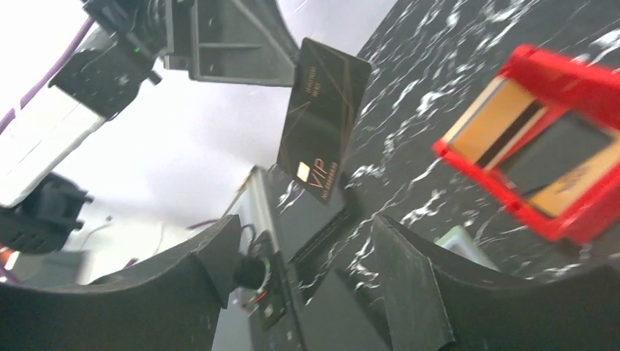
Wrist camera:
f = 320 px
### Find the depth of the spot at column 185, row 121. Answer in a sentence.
The spot at column 185, row 121 appears at a camera distance of 28.4 in.

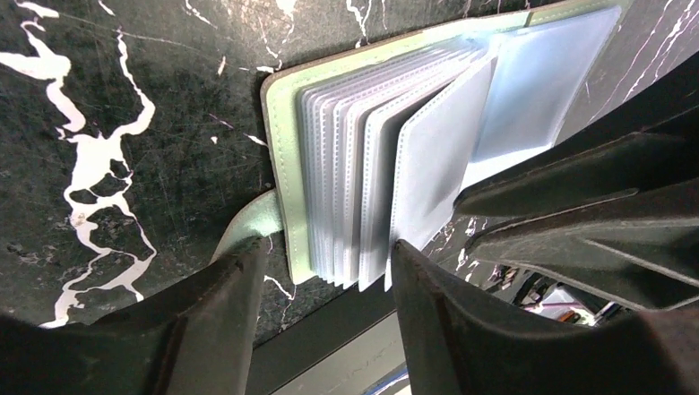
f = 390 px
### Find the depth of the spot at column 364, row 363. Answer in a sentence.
The spot at column 364, row 363 appears at a camera distance of 9.2 in.

